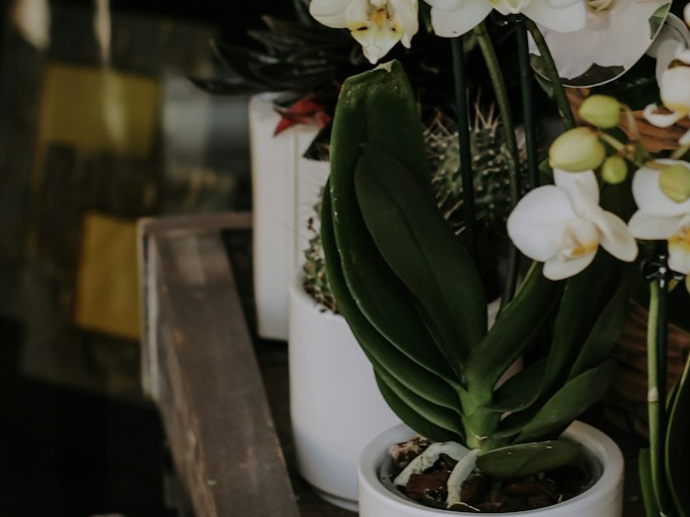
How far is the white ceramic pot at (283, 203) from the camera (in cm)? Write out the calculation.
Edges: (272, 96), (279, 341)
Actual size ~ 14.6 cm
Size in the image = sqrt((279 - 272)**2 + (341 - 96)**2) = 245 px
Focal length ~ 3680 px
Depth = focal length * actual size / size in the image = 3680 * 14.6 / 245 = 219.3 cm
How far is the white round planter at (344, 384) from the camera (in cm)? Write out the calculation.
Edges: (297, 285), (355, 508)
Actual size ~ 12.5 cm
Size in the image = sqrt((355 - 297)**2 + (508 - 285)**2) = 230 px
Depth = focal length * actual size / size in the image = 3680 * 12.5 / 230 = 200.0 cm
